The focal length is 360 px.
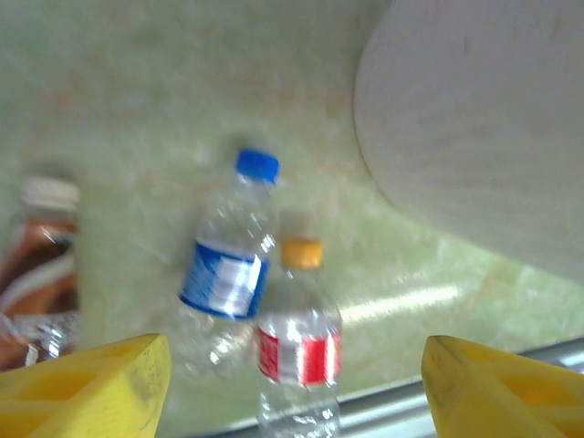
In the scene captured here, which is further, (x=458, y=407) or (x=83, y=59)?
(x=83, y=59)

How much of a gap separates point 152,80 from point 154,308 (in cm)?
17.5

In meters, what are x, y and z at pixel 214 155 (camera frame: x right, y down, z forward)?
(-0.060, -0.049, 0.277)

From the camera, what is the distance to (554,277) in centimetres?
32.8

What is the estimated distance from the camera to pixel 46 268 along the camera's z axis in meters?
0.231

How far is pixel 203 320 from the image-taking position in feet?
0.944

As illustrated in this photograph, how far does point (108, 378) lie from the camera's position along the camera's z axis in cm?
6.6

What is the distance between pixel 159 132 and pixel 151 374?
22.4cm

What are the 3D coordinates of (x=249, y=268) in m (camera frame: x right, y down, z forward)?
(-0.028, 0.033, 0.236)

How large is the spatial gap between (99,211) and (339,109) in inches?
7.97

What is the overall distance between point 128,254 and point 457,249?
0.273m

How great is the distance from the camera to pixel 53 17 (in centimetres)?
25.3

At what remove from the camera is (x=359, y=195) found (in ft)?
0.971

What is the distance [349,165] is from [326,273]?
0.091 metres

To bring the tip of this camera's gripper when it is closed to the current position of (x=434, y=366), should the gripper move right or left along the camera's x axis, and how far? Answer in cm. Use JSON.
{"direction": "right", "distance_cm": 3.3}

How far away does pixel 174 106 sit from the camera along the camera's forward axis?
0.886 ft

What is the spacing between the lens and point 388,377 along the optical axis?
314 mm

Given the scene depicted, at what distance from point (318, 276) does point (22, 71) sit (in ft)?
0.876

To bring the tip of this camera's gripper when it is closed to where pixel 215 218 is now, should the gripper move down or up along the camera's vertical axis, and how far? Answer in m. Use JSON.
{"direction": "up", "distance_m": 0.030}

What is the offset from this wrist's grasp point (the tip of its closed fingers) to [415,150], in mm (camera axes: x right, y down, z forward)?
(66, -67, 100)

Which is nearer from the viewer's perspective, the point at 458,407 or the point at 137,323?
the point at 458,407

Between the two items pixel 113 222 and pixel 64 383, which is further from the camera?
pixel 113 222

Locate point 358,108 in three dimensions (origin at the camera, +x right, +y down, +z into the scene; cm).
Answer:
(5.1, -8.5, 27.5)

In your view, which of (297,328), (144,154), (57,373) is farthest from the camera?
(144,154)

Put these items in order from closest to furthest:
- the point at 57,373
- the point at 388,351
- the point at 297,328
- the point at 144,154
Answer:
1. the point at 57,373
2. the point at 297,328
3. the point at 144,154
4. the point at 388,351

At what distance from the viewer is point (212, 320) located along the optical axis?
0.288 m

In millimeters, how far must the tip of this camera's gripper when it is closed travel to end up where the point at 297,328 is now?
158
